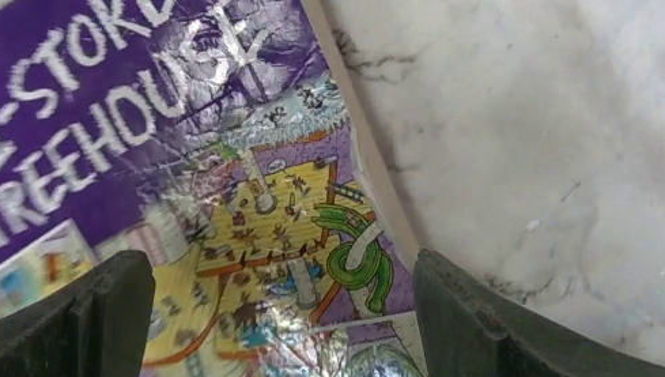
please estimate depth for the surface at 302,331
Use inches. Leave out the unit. 6.2
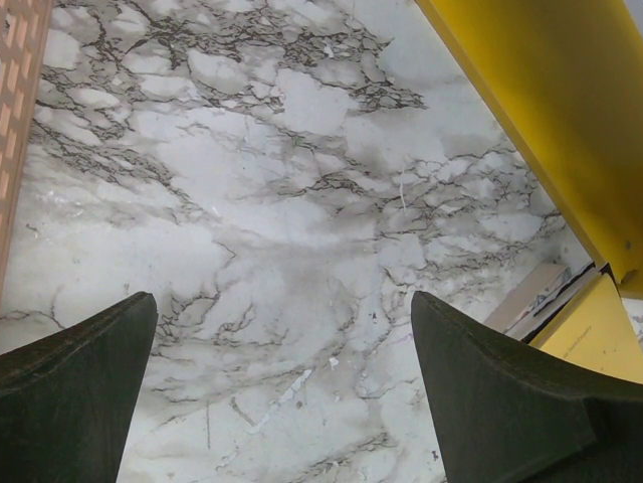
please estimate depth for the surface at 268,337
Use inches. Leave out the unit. 11.6
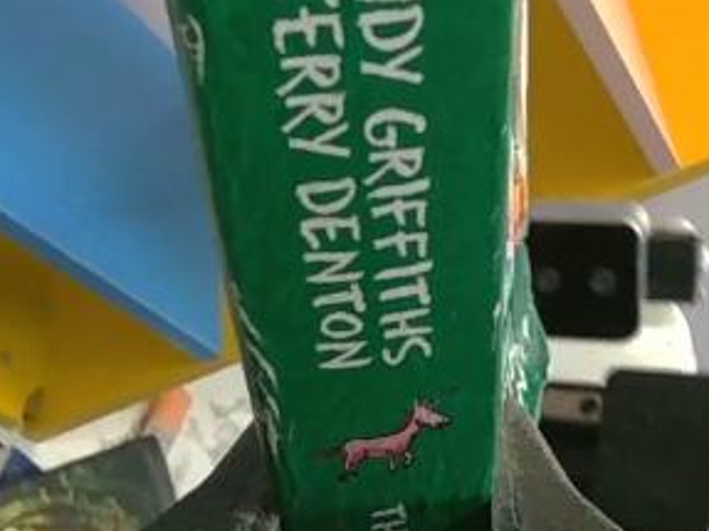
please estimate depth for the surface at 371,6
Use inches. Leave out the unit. 2.7
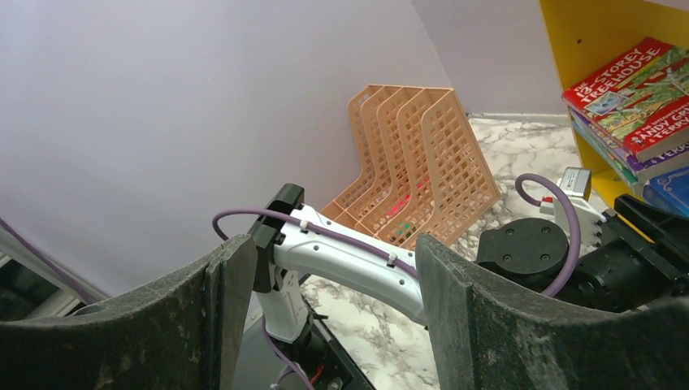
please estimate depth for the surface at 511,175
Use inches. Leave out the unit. 30.8
